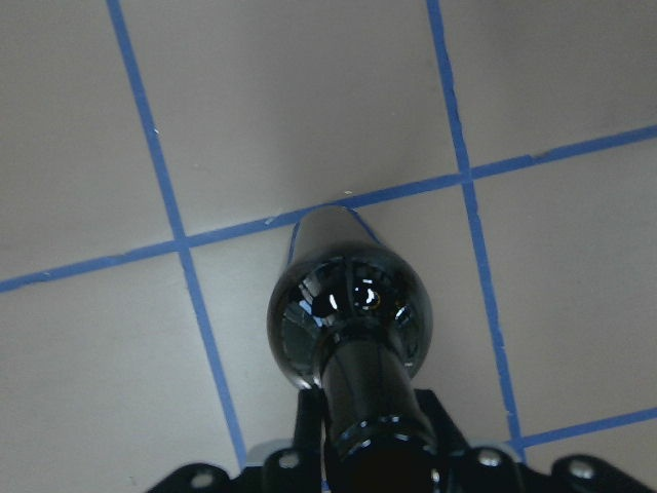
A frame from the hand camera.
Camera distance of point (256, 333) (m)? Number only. 0.406
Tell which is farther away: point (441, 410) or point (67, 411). point (67, 411)
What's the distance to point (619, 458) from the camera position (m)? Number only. 0.422
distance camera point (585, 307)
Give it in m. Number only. 0.403
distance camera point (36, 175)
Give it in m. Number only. 0.388
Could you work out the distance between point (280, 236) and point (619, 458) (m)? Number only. 0.360
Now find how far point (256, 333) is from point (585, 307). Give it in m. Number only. 0.281
